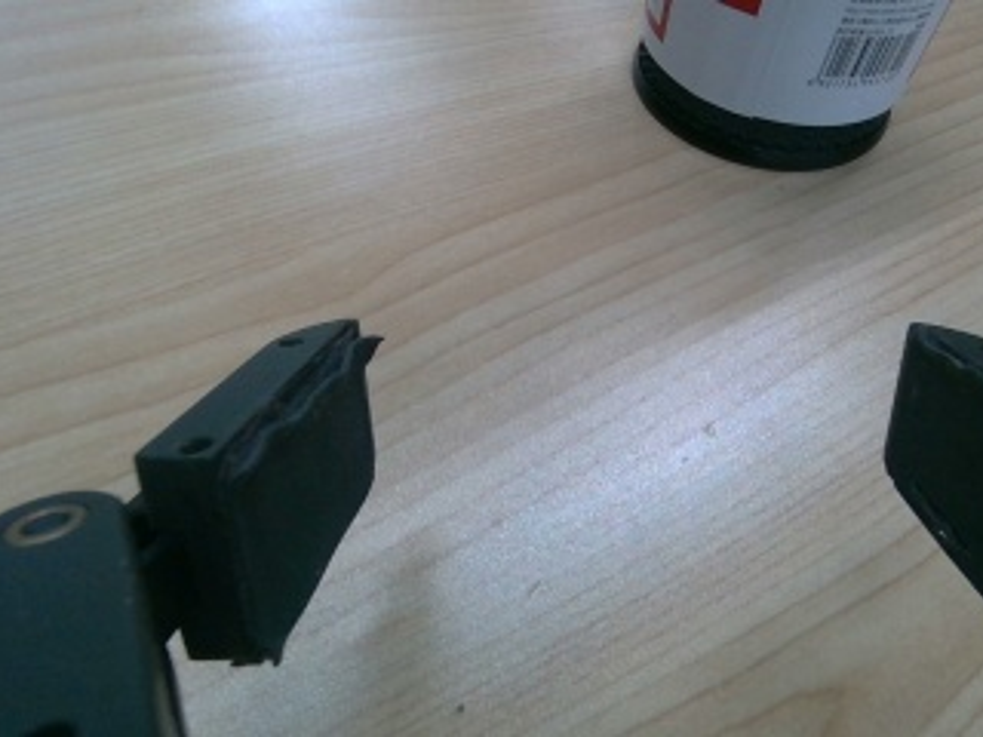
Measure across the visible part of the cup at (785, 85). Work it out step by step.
True size ≈ 7.7 cm
Opposite edges: (634, 85), (904, 85)
Apparent size = 904 - 634 = 270 px
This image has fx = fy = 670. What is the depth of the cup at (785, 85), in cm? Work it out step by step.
Distance = focal length * true size / apparent size = 670 * 7.7 / 270 = 19.1 cm
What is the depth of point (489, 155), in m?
0.19
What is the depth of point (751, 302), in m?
0.17
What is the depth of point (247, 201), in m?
0.17
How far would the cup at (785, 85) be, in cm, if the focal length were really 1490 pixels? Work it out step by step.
Distance = focal length * true size / apparent size = 1490 * 7.7 / 270 = 42.5 cm
